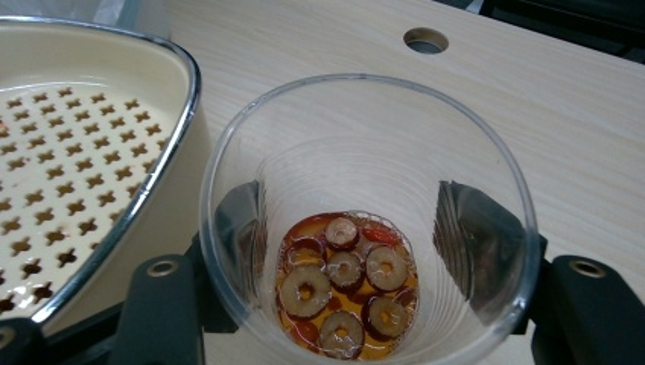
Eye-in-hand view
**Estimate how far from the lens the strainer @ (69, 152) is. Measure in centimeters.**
about 14.4 centimeters

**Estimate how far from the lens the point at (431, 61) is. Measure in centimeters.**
about 34.0 centimeters

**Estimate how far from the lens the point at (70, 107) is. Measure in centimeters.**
about 16.2 centimeters

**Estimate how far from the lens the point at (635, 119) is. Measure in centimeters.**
about 30.0 centimeters

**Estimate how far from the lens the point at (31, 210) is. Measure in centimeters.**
about 12.6 centimeters

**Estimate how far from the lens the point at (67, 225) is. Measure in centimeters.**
about 12.3 centimeters

